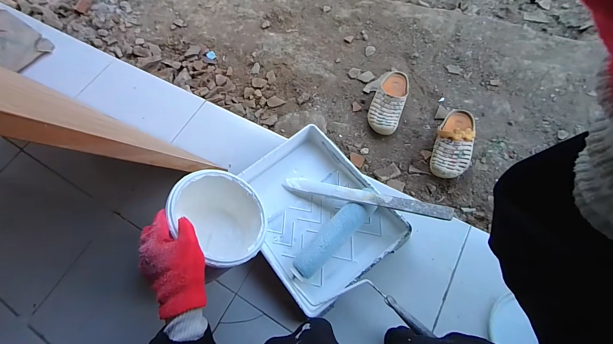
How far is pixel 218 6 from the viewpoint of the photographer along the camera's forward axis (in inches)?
47.66

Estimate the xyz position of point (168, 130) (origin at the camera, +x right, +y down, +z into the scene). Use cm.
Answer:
(-41.0, -12.3, 82.6)

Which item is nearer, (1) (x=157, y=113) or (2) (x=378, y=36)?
(1) (x=157, y=113)

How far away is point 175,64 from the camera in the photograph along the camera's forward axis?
1.111 metres

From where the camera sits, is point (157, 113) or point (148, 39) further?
point (148, 39)

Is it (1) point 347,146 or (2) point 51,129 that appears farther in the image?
(1) point 347,146

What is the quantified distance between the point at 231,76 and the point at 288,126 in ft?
1.115

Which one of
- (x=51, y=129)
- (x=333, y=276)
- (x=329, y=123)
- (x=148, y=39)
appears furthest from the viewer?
(x=148, y=39)

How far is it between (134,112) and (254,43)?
0.513 metres

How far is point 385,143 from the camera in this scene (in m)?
0.884

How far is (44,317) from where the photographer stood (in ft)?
2.166

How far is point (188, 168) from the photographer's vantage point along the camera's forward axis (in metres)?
0.578

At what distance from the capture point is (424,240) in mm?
645

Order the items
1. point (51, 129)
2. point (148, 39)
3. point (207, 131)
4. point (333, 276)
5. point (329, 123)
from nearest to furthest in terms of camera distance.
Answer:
1. point (51, 129)
2. point (333, 276)
3. point (207, 131)
4. point (329, 123)
5. point (148, 39)

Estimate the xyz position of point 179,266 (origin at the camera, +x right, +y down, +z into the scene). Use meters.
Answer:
(-0.176, 0.131, 0.387)

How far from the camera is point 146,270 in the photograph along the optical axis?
39.3 centimetres

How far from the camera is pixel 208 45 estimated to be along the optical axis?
112.4 cm

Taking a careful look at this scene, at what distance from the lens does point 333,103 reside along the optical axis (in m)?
0.957

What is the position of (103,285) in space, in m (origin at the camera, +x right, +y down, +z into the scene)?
(-0.543, 0.305, 0.748)

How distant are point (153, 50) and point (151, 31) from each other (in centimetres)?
11.3

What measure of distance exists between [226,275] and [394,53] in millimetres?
923

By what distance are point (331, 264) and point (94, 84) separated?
0.964 metres

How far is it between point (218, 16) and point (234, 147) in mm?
730
